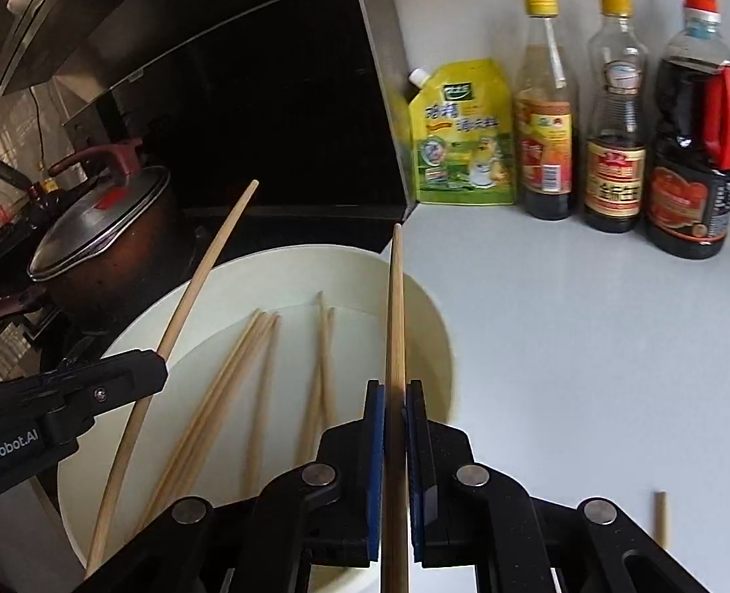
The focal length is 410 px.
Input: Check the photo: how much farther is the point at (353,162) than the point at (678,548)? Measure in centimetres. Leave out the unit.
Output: 33.5
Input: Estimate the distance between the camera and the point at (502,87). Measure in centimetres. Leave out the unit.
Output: 40.4
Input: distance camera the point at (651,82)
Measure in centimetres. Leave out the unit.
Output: 27.7
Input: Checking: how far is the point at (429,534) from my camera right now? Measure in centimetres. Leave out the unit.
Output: 6.5
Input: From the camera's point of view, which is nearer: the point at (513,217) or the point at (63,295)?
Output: point at (63,295)
